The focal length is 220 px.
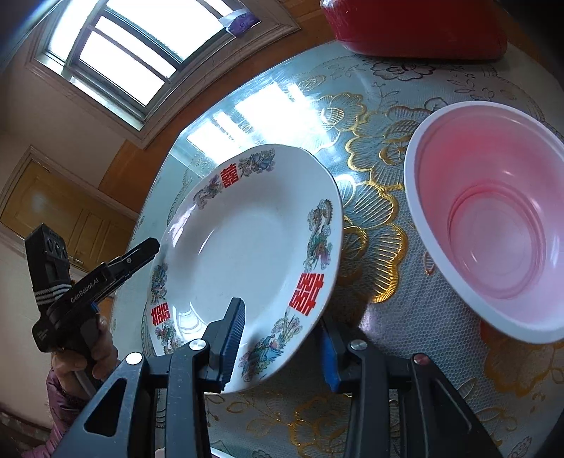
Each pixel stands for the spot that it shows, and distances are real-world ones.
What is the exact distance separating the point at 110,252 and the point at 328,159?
2609 mm

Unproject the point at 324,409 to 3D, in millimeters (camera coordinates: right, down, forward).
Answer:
(28, 99, 101)

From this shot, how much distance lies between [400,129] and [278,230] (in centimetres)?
14.2

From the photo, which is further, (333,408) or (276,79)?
(276,79)

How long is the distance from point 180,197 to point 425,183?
0.36 m

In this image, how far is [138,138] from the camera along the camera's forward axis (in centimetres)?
126.7

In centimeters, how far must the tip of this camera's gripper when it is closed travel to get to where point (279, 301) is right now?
0.3

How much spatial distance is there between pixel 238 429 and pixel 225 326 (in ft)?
0.36

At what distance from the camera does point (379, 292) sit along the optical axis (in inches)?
4.54

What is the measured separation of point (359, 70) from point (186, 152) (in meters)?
0.41

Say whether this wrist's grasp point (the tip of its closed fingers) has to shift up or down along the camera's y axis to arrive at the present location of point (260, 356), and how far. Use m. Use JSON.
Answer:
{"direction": "down", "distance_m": 0.024}

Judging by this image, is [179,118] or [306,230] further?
[179,118]

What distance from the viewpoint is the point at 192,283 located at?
0.20 m

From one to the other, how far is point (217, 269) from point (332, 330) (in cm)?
12.7

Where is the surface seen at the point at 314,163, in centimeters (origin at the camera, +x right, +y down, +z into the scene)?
(2.5, -5.5, 13.7)

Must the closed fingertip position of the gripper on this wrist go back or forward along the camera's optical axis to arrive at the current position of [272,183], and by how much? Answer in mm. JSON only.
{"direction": "forward", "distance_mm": 44}

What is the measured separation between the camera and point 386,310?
108 mm

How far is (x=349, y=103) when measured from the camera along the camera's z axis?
199mm

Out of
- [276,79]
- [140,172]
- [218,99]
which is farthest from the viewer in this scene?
[140,172]

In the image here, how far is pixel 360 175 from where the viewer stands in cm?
15.4

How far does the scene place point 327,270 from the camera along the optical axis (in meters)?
0.10

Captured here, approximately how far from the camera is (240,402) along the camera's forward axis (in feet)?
0.43

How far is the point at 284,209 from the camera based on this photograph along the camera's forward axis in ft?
0.53

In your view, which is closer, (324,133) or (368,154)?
(368,154)

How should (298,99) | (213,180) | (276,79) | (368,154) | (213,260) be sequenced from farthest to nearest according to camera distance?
1. (276,79)
2. (298,99)
3. (213,180)
4. (213,260)
5. (368,154)

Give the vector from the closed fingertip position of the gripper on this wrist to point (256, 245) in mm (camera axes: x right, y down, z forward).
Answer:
(-18, -37, 43)

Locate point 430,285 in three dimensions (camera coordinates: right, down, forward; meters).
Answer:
(0.086, 0.023, 0.098)
